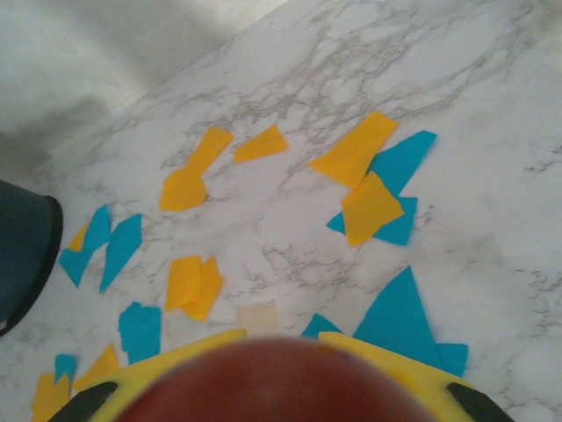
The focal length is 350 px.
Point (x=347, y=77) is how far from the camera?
0.345 m
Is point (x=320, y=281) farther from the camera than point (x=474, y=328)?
yep
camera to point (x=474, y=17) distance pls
0.297 m
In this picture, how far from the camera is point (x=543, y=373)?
0.188 m
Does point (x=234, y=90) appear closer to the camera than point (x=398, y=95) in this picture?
nope
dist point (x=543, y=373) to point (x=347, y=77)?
0.284 m
